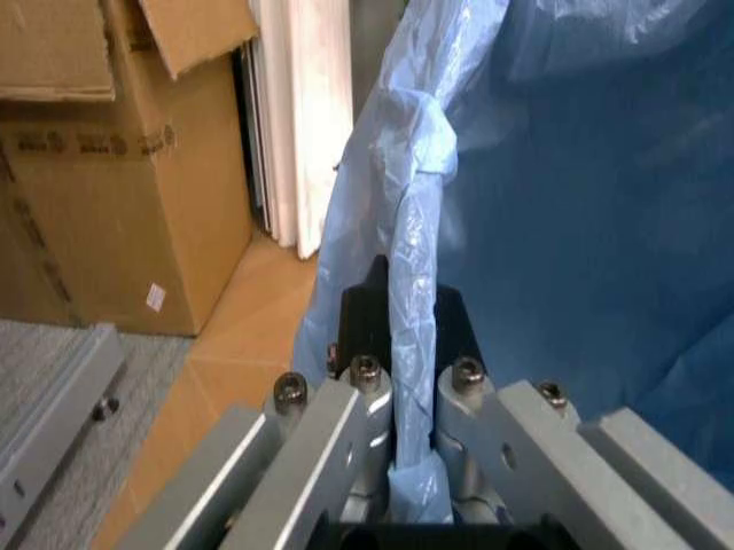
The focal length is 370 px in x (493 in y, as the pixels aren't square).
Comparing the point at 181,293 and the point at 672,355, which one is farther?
the point at 181,293

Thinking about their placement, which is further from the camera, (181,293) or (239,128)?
(239,128)

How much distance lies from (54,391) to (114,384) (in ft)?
0.477

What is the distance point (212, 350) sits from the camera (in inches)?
29.78

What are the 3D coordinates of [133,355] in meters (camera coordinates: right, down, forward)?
(-0.468, 0.123, 0.742)

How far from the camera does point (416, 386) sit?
91 millimetres

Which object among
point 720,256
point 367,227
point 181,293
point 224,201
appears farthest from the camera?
point 224,201

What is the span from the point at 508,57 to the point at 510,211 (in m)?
0.065

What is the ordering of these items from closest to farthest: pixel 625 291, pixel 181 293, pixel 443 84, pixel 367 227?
1. pixel 443 84
2. pixel 367 227
3. pixel 625 291
4. pixel 181 293

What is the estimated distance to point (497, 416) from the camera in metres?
0.078

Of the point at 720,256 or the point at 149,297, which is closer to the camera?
the point at 720,256

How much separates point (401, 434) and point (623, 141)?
0.494 ft

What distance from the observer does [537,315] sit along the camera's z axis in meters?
0.217

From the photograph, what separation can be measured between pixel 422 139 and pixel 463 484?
0.069 m

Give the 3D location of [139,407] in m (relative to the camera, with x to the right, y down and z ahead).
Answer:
(-0.405, 0.180, 0.659)

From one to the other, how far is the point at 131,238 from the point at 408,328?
0.734 meters

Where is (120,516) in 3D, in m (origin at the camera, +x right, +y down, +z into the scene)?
(-0.355, 0.265, 0.532)

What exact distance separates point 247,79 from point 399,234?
2.934 ft

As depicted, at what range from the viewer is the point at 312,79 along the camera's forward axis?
0.838 meters

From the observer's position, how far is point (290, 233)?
97.6cm

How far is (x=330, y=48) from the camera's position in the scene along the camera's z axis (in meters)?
0.831

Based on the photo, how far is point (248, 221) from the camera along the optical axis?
99.1cm

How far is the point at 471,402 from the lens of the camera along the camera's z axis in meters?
0.088
